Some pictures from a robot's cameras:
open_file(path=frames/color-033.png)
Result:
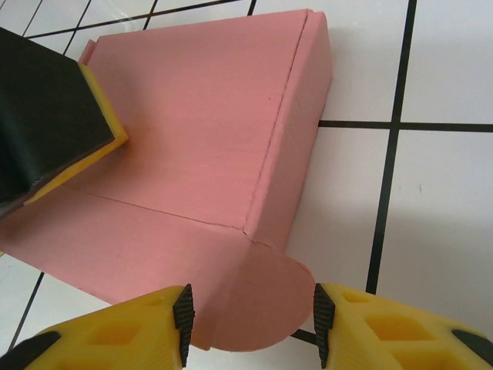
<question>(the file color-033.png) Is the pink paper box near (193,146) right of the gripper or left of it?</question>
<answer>left</answer>
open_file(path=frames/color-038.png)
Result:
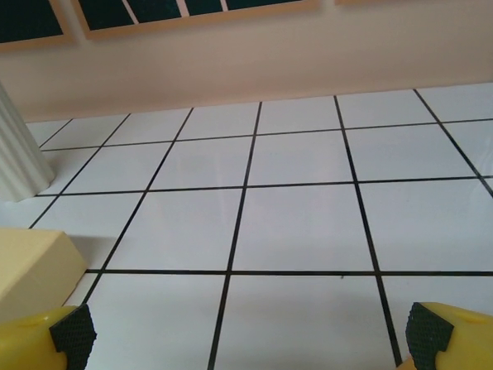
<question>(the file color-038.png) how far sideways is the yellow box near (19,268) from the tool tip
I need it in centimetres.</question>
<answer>14.3 centimetres to the left</answer>
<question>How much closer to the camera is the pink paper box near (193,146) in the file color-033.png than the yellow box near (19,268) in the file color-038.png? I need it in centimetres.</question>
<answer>7.4 centimetres</answer>
